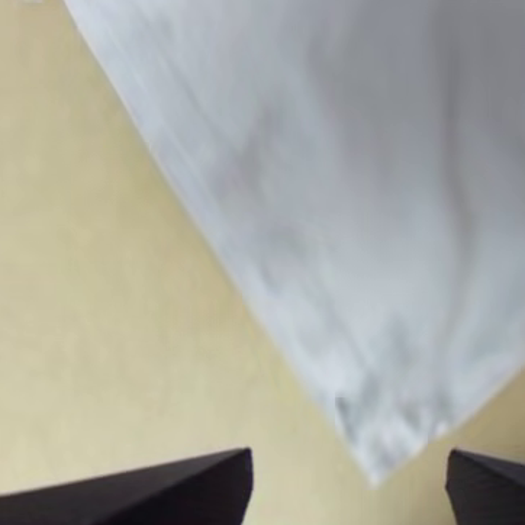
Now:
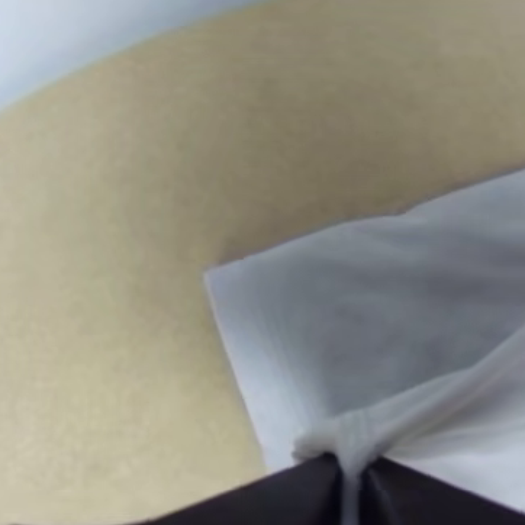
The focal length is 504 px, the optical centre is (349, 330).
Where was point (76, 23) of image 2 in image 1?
out of view
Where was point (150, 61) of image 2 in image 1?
out of view
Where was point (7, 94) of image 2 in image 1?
out of view
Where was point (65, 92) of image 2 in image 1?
out of view
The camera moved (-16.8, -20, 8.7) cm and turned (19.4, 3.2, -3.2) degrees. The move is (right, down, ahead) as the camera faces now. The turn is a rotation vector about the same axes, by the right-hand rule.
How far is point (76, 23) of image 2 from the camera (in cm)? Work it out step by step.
In image 1: out of view, so can't triangulate
Estimated depth ≈ 19.3 cm
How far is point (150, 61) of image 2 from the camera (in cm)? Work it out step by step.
In image 1: out of view, so can't triangulate
Estimated depth ≈ 20.9 cm
